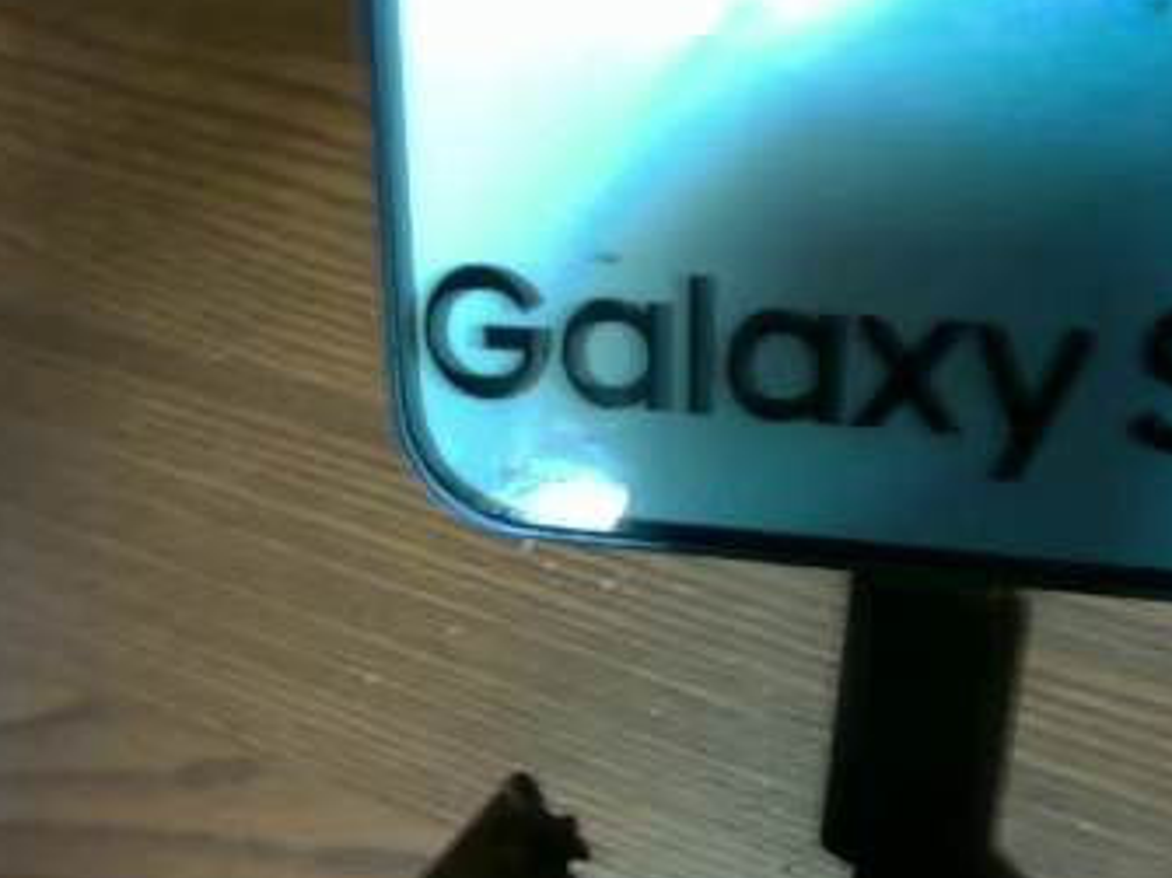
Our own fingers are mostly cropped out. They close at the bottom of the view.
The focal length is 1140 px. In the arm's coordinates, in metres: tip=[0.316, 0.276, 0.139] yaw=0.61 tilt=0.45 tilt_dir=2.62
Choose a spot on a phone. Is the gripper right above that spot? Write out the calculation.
Phone: pixel (1047, 180)
Where the gripper would land: (894, 586)
Gap right in the image: about 0.022 m
Gap up in the image: about 0.049 m
Image right, in the arm's axes = (cos(yaw), sin(yaw)) = (cos(0.61), sin(0.61)) = (0.820, 0.573)
Image up, in the arm's axes = (-sin(yaw), cos(yaw)) = (-0.573, 0.820)
Move = gap right * image right + gap up * image up = 0.022 * (0.820, 0.573) + 0.049 * (-0.573, 0.820) = (-0.010, 0.053) m
New position = tip + move = (0.316, 0.276) + (-0.010, 0.053) = (0.306, 0.329) m
Distance to move = sqrt((-0.010)^2 + 0.053^2) = 0.054 m
Lined up (within 0.02 m)? 0.054 >= 0.02, so no
